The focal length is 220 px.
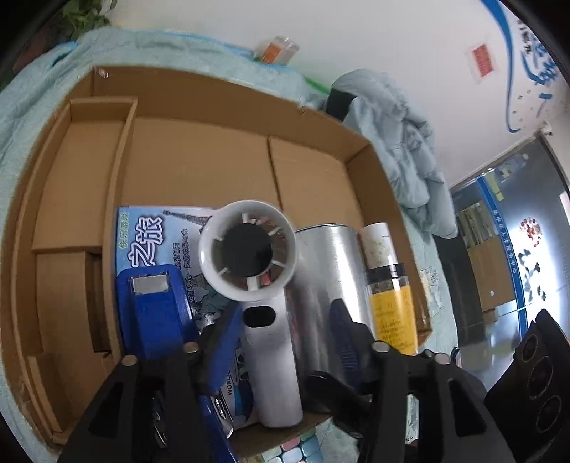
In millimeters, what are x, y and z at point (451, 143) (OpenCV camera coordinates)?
(1211, -749, 1124)

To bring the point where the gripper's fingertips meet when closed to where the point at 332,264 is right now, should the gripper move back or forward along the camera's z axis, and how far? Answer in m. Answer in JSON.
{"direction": "forward", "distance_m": 0.045}

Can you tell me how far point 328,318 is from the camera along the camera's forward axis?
165 mm

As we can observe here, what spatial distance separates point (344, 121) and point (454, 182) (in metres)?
2.23

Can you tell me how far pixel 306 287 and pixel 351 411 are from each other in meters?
0.10

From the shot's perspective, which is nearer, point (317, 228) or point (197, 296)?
point (197, 296)

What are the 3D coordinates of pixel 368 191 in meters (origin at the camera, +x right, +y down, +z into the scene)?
(0.149, -0.097, 0.363)

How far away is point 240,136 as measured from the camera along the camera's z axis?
28.0 cm

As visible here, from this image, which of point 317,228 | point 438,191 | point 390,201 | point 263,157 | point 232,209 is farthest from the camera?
point 438,191

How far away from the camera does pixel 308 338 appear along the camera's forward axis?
0.541 feet

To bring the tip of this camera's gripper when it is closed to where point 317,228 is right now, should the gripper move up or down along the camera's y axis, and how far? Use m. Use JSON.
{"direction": "up", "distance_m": 0.049}

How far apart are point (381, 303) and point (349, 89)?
0.47m

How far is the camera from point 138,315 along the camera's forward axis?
3.87 inches

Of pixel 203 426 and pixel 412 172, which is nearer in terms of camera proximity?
pixel 203 426

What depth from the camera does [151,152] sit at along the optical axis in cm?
19.7

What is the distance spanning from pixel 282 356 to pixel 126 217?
0.15 m

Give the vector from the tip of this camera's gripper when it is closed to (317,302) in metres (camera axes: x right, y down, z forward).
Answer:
(0.026, 0.010, 0.038)

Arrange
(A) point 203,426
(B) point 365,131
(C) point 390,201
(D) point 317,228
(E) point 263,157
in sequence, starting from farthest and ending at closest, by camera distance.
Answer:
(B) point 365,131 → (C) point 390,201 → (E) point 263,157 → (D) point 317,228 → (A) point 203,426

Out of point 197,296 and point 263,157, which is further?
point 263,157

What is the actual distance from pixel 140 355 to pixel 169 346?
0.096 feet

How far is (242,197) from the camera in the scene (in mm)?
245

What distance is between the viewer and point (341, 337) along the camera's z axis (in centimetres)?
9.6

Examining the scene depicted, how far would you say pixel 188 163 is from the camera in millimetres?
221

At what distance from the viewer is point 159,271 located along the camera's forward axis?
0.425 feet

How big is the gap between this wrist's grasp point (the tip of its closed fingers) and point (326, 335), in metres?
0.06

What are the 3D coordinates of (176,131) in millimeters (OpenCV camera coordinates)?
(-136, -145, 225)

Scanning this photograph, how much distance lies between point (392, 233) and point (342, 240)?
0.635ft
